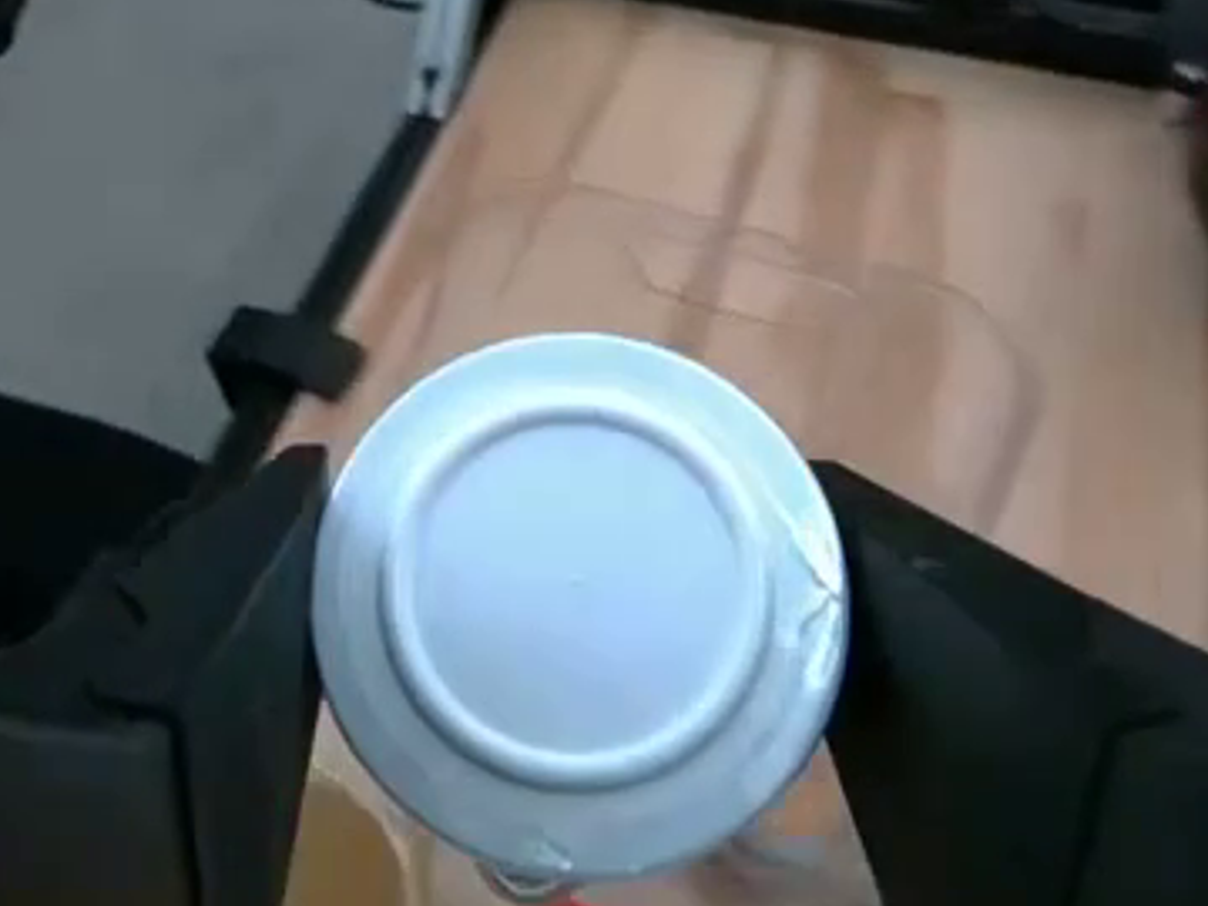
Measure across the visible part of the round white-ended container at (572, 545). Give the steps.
True span ≈ 4.3 cm
Edges: (322, 664), (840, 549)
Span in pixels = sqrt((840 - 322)^2 + (664 - 549)^2) = 531 px
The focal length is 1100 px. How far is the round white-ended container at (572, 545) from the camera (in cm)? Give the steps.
Distance from the camera = focal length * true span / span in pixels = 1100 * 4.3 / 531 = 8.9 cm
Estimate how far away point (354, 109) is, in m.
1.672
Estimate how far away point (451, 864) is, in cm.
32.2
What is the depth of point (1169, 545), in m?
0.364
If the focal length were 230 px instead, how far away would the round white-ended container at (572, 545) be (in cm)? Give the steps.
Distance from the camera = focal length * true span / span in pixels = 230 * 4.3 / 531 = 1.9 cm
